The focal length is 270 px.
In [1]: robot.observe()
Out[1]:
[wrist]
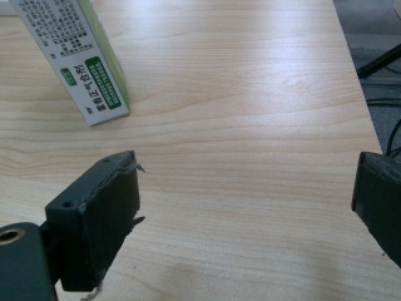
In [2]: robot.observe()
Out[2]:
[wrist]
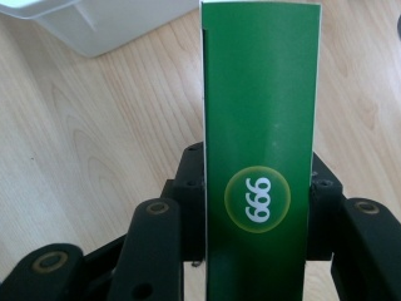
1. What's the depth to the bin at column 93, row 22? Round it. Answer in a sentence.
The picture puts the bin at column 93, row 22 at a depth of 0.27 m.
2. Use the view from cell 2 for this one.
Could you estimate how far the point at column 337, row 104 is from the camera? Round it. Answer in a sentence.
By my estimate, the point at column 337, row 104 is 0.29 m from the camera.
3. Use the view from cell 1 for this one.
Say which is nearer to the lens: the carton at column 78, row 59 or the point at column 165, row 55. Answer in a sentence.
The nearer to the camera, of the carton at column 78, row 59 and the point at column 165, row 55, is the carton at column 78, row 59.
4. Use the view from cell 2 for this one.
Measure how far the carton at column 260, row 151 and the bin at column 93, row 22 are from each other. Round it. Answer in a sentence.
The bin at column 93, row 22 lies at a distance from the carton at column 260, row 151 of about 0.26 m.
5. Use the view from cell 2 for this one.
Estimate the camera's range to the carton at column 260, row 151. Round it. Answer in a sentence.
Measured from the camera, the carton at column 260, row 151 is 0.07 m away.
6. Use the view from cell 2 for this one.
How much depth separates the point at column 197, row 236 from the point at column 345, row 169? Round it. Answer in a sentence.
The depth of the point at column 345, row 169 exceeds that of the point at column 197, row 236 by 0.21 m.
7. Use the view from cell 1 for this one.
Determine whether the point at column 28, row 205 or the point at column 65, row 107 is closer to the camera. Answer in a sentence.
Between the point at column 28, row 205 and the point at column 65, row 107, the one closer to the camera is the point at column 28, row 205.
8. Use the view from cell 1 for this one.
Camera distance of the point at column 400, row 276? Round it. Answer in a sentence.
Measured from the camera, the point at column 400, row 276 is 0.10 m away.
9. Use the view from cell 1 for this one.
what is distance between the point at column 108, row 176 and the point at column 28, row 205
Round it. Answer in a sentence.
The direct distance between the point at column 108, row 176 and the point at column 28, row 205 works out to 0.10 m.
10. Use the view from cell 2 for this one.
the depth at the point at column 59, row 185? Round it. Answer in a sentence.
The point at column 59, row 185 appears at a camera distance of 0.27 m.
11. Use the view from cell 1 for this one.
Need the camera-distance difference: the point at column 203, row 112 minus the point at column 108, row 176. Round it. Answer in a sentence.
The depth of the point at column 203, row 112 exceeds that of the point at column 108, row 176 by 0.11 m.
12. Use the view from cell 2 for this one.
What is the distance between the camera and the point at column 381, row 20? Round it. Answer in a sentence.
From the lens, the point at column 381, row 20 is about 0.29 m away.
